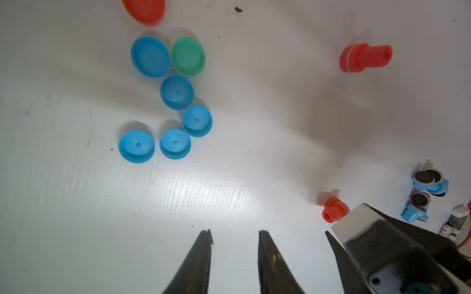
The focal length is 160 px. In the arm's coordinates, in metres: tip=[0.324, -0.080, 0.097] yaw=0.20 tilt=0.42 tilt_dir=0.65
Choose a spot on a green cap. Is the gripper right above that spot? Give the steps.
Green cap: pixel (189, 56)
Spot straight below the gripper: (205, 175)
Gap right in the image ≈ -0.009 m
Gap up in the image ≈ 0.102 m
Image right, in the arm's axes = (cos(yaw), sin(yaw)) = (cos(0.20), sin(0.20)) = (0.980, 0.199)
Image up, in the arm's axes = (-sin(yaw), cos(yaw)) = (-0.199, 0.980)
Move = gap right · image right + gap up · image up = -0.009 · (0.980, 0.199) + 0.102 · (-0.199, 0.980) = (-0.029, 0.098) m
New position = tip + move = (0.324, -0.080) + (-0.029, 0.098) = (0.295, 0.018) m
Length of the move = √((-0.029)² + 0.098²) = 0.102 m
Lined up (within 0.02 m)? 0.102 ≥ 0.02, so no
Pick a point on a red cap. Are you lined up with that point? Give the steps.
Red cap: pixel (144, 9)
Spot straight below the gripper: (205, 175)
Gap right in the image ≈ -0.036 m
Gap up in the image ≈ 0.128 m
Image right, in the arm's axes = (cos(yaw), sin(yaw)) = (cos(0.20), sin(0.20)) = (0.980, 0.199)
Image up, in the arm's axes = (-sin(yaw), cos(yaw)) = (-0.199, 0.980)
Move = gap right · image right + gap up · image up = -0.036 · (0.980, 0.199) + 0.128 · (-0.199, 0.980) = (-0.061, 0.118) m
New position = tip + move = (0.324, -0.080) + (-0.061, 0.118) = (0.263, 0.038) m
Length of the move = √((-0.061)² + 0.118²) = 0.133 m
Lined up (within 0.02 m)? 0.133 ≥ 0.02, so no
